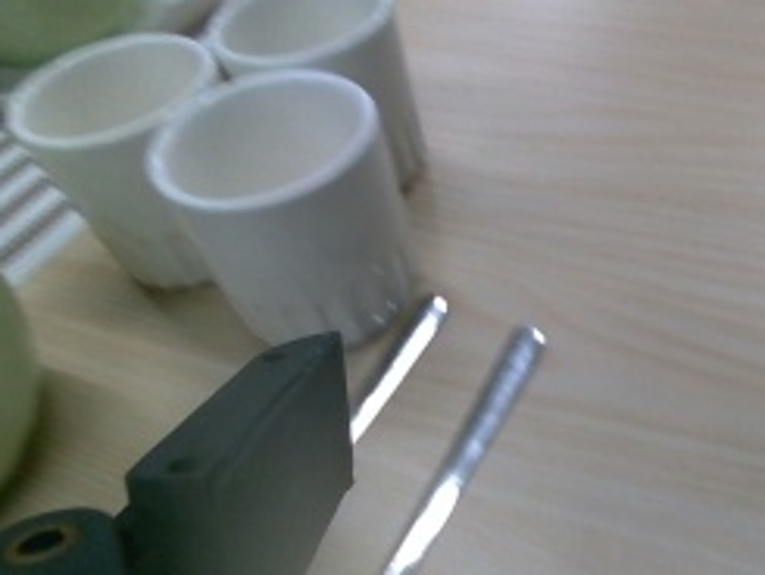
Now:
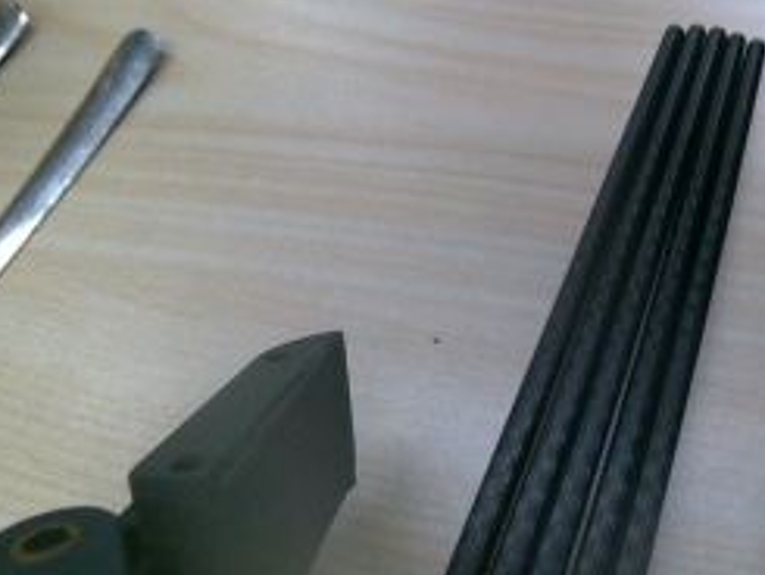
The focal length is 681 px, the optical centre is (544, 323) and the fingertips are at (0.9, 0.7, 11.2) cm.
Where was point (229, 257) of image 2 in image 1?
[603, 520]
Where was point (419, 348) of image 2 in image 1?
out of view
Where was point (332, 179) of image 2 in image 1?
[672, 464]
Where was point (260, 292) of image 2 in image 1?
[630, 552]
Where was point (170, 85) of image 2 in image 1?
[547, 370]
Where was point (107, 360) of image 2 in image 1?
out of view
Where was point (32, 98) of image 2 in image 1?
[452, 370]
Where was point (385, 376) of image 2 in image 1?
out of view
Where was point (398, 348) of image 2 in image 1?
out of view
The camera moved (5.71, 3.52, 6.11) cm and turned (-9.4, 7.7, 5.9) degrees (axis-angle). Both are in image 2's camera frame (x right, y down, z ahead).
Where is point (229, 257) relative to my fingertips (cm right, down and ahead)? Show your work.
Same point in image 1: (603, 520)
Lens distortion: small
With the camera's turn undone = (603, 520) rotated by (9.4, -7.7, -5.9) degrees = (524, 401)
Shift in x = 524 - 229 = 295 px
Pixels from centre = 524 - 544 = -20 px
Depth = (focal length * move right - pixels from centre * move ahead) / shift = (681 * 5.71 - (-20) * 6.11) / 295 = (3888.51 - (-122.2)) / 295 = 4010.71 / 295 = 13.6 cm
Right of the camera = (x - centre x) * depth / focal length = (229 - 544) * 13.6 / 681 = -6.3 cm
Down from the camera = (y - centre y) * depth / focal length = (257 - 323) * 13.6 / 681 = -1.3 cm
From the fingertips = (right, down, depth) - fingertips = (-6.3, -1.3, 13.6) - (0.9, 0.7, 11.2) = (-7.2, -2.0, 2.4) cm
Would closing now pinch that exact spot? no
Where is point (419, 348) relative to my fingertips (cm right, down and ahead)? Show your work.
Same point in image 1: out of view, so can't triangulate
Depth ~ 12.2 cm
Right of the camera = (x - centre x) * depth / focal length = (419 - 544) * 12.2 / 681 = -2.2 cm
Down from the camera = (y - centre y) * depth / focal length = (348 - 323) * 12.2 / 681 = 0.4 cm
From the fingertips = (right, down, depth) - fingertips = (-2.2, 0.4, 12.2) - (0.9, 0.7, 11.2) = (-3.1, -0.3, 1.0) cm
Would closing now pinch that exact spot? maybe
